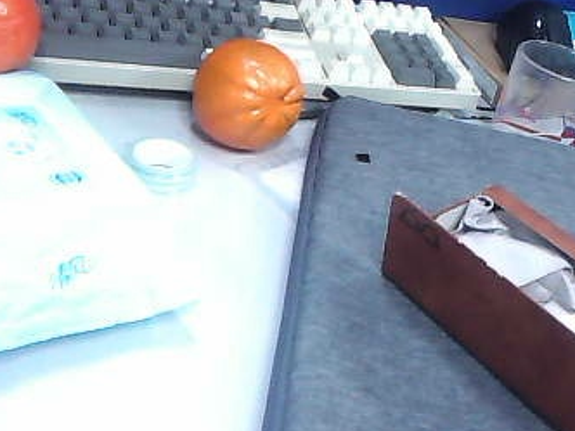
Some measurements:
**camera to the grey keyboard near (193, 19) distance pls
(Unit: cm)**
62.1

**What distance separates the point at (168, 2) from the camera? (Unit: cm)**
63.0

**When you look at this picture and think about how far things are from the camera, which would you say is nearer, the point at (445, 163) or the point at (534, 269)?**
point at (534, 269)

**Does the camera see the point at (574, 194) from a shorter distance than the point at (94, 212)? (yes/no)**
No.

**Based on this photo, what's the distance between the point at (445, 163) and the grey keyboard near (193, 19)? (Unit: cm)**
23.4

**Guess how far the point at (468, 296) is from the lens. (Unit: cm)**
38.7

